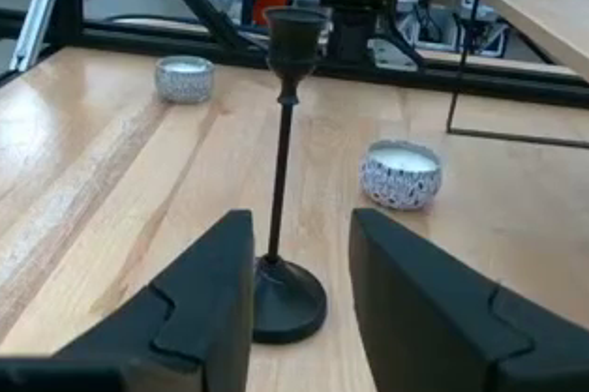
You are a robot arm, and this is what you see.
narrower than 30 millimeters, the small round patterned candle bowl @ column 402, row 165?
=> no
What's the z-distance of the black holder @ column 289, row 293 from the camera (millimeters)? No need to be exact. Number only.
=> 345
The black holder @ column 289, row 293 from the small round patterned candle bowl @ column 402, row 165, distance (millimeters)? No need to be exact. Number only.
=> 155
